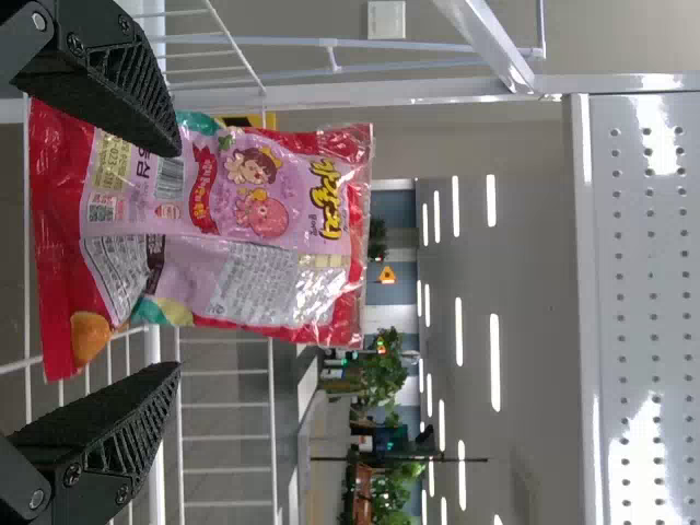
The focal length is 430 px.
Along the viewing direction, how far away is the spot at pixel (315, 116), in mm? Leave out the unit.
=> 1377
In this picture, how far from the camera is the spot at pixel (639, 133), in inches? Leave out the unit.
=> 13.1
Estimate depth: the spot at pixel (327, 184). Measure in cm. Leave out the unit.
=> 30.1
